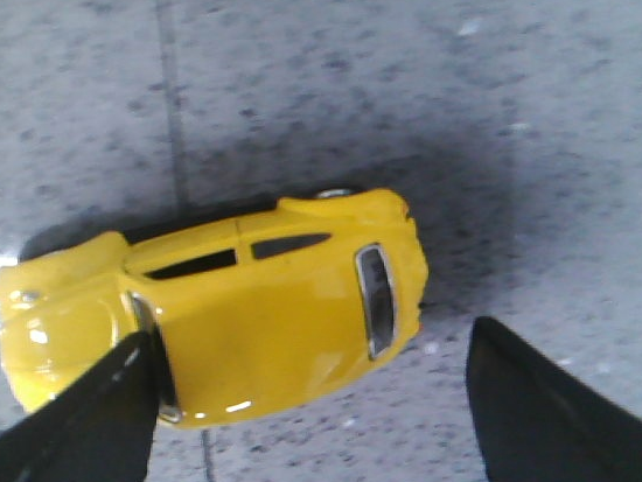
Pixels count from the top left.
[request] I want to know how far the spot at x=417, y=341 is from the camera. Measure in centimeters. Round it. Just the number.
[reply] 17
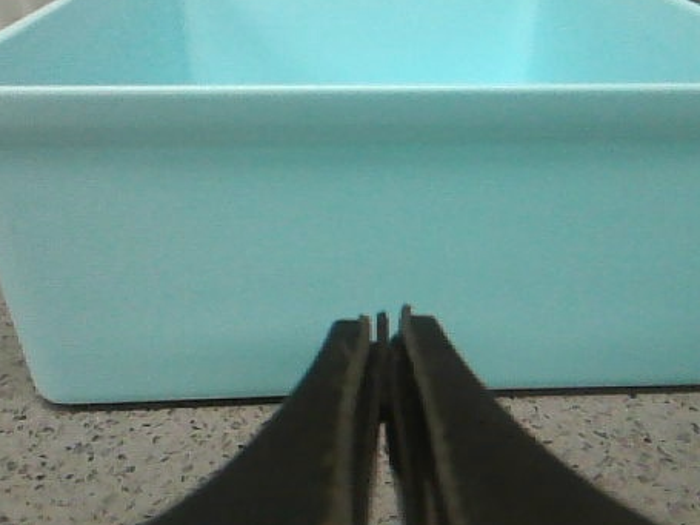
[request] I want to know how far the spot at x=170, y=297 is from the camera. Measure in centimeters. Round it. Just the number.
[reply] 21
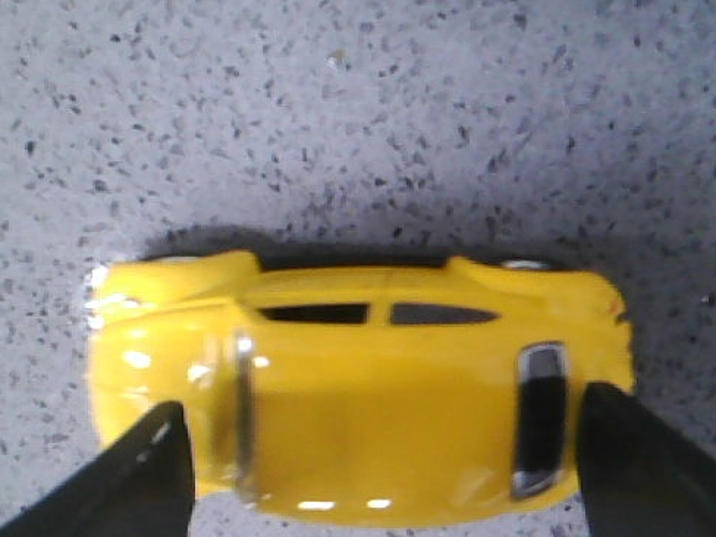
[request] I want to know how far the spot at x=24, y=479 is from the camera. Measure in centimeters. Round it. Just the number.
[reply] 17
